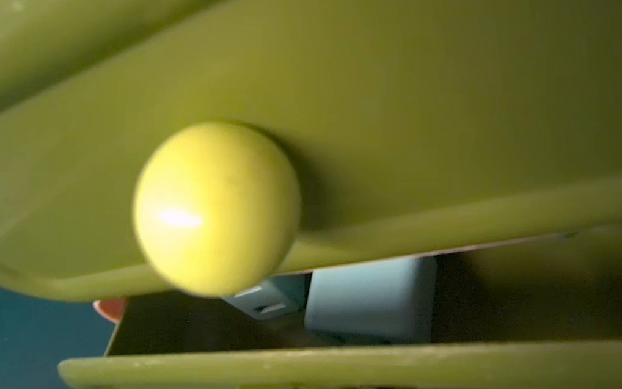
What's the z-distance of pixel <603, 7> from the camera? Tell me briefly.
Pixel <603, 7> sits 4.1 cm from the camera.
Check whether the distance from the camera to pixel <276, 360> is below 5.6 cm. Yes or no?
no
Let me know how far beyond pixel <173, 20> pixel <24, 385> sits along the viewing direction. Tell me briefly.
Pixel <24, 385> sits deeper in the scene than pixel <173, 20>, by 31.5 cm.
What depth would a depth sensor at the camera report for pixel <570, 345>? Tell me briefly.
From the viewpoint of this photo, pixel <570, 345> is 6.7 cm away.
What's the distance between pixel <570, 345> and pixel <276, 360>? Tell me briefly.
The real-world distance between pixel <570, 345> and pixel <276, 360> is approximately 5.8 cm.
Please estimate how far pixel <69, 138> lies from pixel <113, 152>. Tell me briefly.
Taking depth into account, pixel <69, 138> and pixel <113, 152> are 0.6 cm apart.
